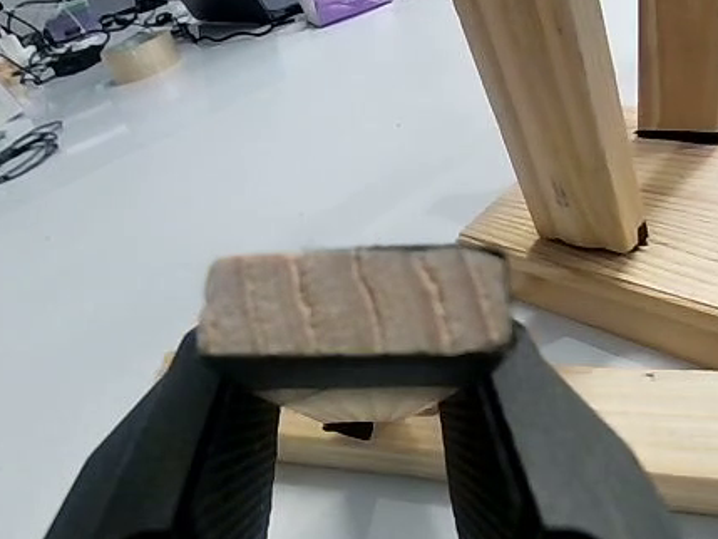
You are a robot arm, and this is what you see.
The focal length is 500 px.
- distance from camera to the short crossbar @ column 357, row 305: 2.2 inches
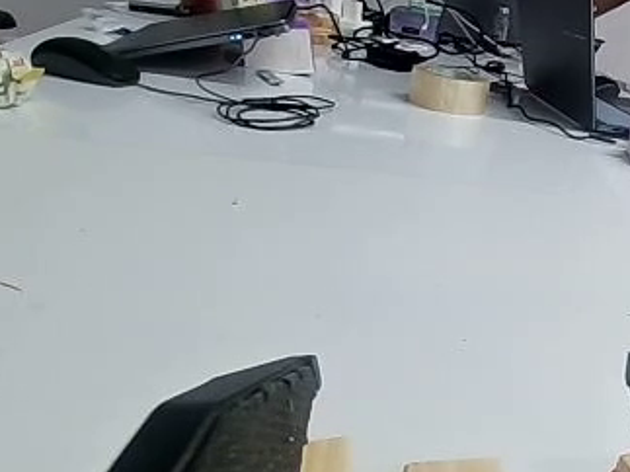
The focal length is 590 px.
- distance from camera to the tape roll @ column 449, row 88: 32.2 inches
